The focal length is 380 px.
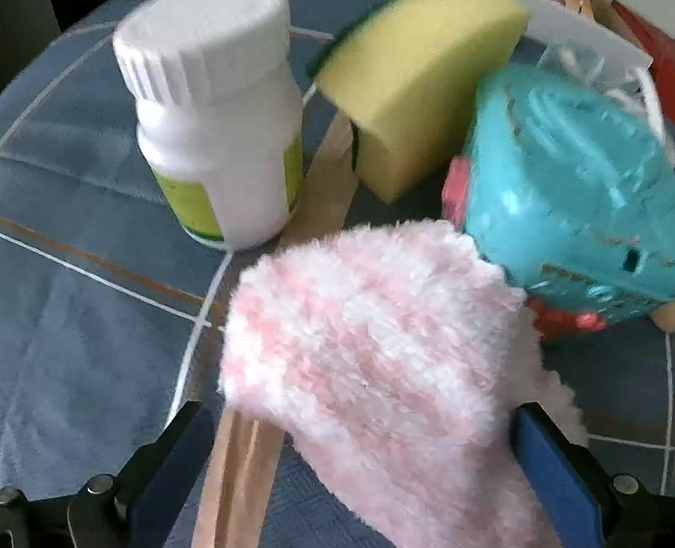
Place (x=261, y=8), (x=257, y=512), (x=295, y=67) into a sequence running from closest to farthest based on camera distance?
(x=261, y=8), (x=257, y=512), (x=295, y=67)

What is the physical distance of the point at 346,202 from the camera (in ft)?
0.563

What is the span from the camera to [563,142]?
0.084 metres

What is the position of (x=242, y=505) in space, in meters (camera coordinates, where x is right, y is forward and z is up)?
(-0.035, 0.111, -0.081)

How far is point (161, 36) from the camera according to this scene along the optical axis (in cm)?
7.4

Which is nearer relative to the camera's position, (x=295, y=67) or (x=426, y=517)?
(x=426, y=517)

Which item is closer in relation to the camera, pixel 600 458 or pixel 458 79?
pixel 458 79

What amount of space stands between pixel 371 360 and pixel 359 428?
0.74 inches

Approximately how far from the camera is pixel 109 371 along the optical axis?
0.129 meters

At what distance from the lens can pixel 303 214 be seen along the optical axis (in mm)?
168

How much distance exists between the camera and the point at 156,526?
0.065 metres

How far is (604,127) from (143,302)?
0.600ft

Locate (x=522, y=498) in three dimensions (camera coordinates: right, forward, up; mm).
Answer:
(54, 86, -66)

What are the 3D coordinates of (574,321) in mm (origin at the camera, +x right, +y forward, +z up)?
(78, 105, -15)

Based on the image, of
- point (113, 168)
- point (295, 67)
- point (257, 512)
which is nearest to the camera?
point (257, 512)

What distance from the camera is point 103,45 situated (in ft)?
0.735

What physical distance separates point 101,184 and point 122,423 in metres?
0.123

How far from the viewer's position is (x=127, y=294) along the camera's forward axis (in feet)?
0.475

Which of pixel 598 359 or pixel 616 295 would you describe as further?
pixel 598 359

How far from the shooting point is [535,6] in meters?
0.290

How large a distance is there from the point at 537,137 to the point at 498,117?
0.041 feet

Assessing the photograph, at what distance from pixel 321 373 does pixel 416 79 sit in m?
0.084

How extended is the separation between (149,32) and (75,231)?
0.400 feet
